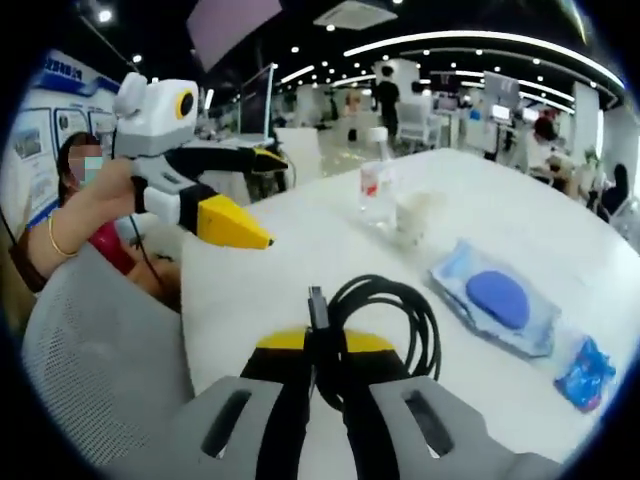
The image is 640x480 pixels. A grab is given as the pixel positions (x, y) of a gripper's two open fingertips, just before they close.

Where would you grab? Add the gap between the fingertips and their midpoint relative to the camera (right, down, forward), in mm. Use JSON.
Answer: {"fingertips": [[388, 213], [443, 221]], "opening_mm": 90, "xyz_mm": [142, -28, 308]}

